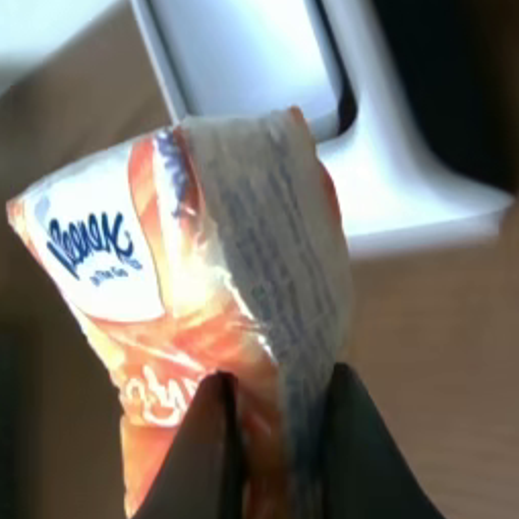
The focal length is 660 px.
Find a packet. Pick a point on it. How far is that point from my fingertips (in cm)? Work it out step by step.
Where the fingertips would meet: pixel (263, 431), depth ≈ 9.5 cm
Packet: pixel (182, 231), depth ≈ 8.0 cm
Ahead = object depth − fingertip depth = 8.0 − 9.5 = -1.5 cm
Right of the fingertips ≈ -1.0 cm
Down from the fingertips ≈ -3.0 cm
Total distance = √(ahead² + right² + down²) = √((-1.5)² + (-1.0)² + (-3.0)²) = 3.5 cm
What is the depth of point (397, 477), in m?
0.065
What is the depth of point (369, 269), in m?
0.252
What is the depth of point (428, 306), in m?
0.231
